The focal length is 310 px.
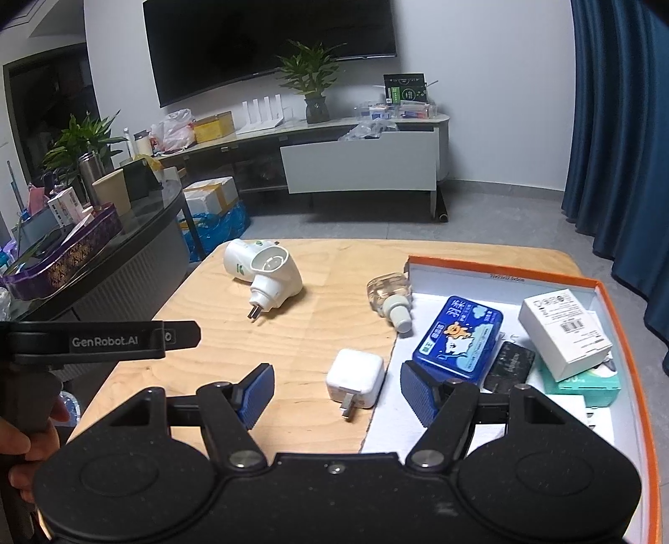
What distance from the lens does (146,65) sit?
1231mm

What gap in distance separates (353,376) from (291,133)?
46.10 inches

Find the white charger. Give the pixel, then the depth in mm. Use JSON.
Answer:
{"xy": [356, 379], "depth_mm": 229}

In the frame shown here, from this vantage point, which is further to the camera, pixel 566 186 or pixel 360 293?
pixel 566 186

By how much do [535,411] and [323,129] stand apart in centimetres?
123.6

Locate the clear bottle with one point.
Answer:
(391,299)

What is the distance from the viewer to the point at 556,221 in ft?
3.836

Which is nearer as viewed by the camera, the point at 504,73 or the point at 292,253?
the point at 292,253

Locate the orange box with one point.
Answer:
(624,349)

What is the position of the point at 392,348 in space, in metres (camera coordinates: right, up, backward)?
(0.051, -0.050, -0.285)

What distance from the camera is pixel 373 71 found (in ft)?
3.852

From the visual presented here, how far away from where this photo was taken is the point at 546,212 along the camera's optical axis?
1.237 m

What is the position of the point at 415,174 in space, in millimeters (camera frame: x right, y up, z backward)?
(281, 429, -1039)

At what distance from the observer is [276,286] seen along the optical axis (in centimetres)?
32.6

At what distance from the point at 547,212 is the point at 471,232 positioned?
52.5cm

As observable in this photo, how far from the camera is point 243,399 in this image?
9.5 centimetres

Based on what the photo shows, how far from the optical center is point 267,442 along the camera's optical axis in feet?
0.729

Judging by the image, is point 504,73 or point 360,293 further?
point 504,73

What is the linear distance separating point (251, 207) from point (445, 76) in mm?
1183

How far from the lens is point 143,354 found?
0.122m
